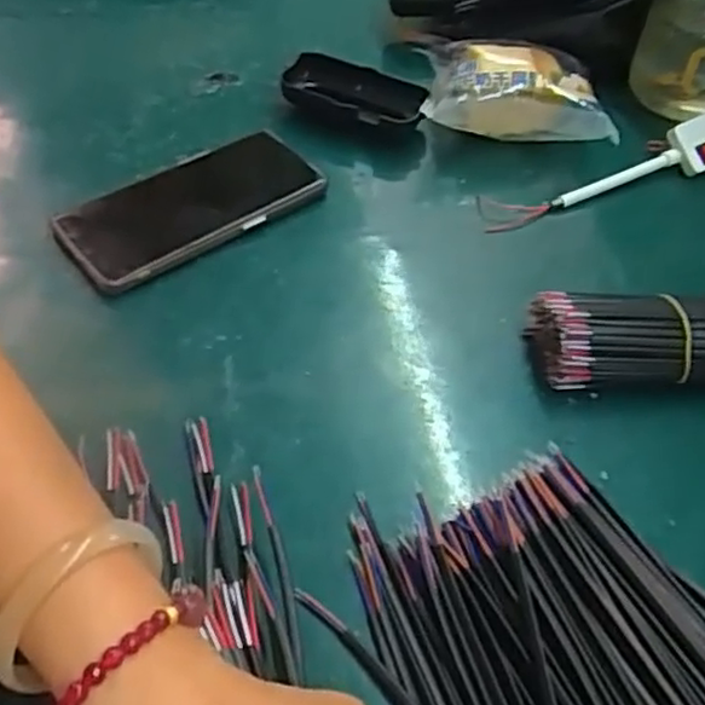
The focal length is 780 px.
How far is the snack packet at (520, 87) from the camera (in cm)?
56.6
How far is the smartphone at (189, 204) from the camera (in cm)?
50.2
